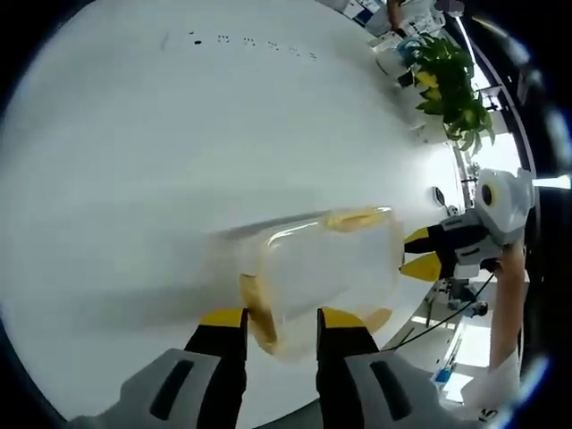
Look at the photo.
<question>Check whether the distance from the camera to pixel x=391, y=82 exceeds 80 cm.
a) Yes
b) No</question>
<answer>b</answer>
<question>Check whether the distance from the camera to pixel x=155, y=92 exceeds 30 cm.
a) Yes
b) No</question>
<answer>b</answer>
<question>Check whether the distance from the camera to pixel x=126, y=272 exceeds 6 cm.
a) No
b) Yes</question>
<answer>b</answer>
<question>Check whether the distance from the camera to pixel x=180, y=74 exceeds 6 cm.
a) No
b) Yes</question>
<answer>b</answer>
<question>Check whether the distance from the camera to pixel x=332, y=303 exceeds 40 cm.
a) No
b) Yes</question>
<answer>a</answer>
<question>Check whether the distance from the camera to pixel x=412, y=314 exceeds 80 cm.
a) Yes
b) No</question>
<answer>b</answer>
